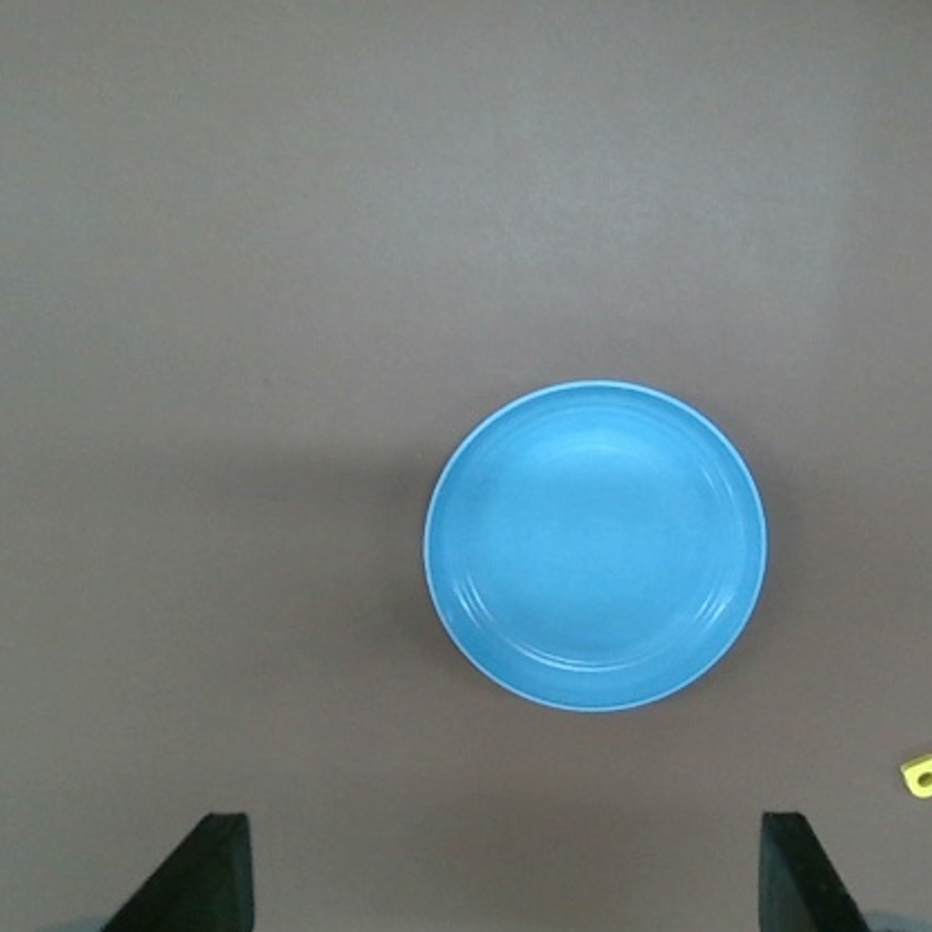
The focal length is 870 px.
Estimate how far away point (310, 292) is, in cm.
48.8
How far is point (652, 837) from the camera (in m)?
0.568
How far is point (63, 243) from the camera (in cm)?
47.9
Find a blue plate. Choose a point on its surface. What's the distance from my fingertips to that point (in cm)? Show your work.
Where the fingertips would meet: pixel (508, 832), depth ≈ 16.4 cm
Blue plate: pixel (597, 539), depth ≈ 51.8 cm
Ahead = object depth - fingertip depth = 51.8 - 16.4 = 35.4 cm
Right of the fingertips ≈ 3.1 cm
Down from the fingertips ≈ -4.2 cm
Straight-line distance = sqrt(ahead^2 + right^2 + down^2) = sqrt(35.4^2 + 3.1^2 + (-4.2)^2) = 35.8 cm
